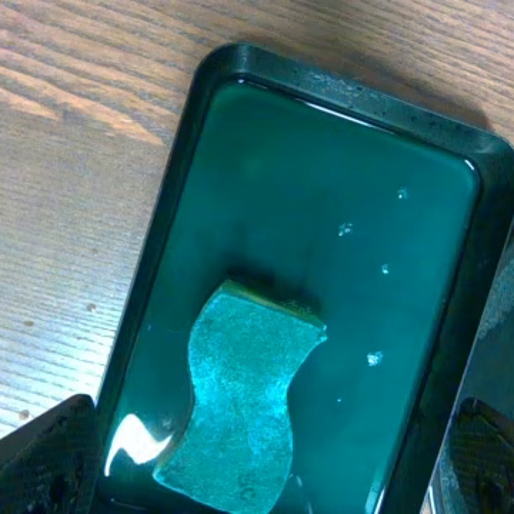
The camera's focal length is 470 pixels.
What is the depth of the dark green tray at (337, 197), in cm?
27.1
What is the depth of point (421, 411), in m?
0.285
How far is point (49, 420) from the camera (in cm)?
7.8
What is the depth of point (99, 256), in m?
0.270
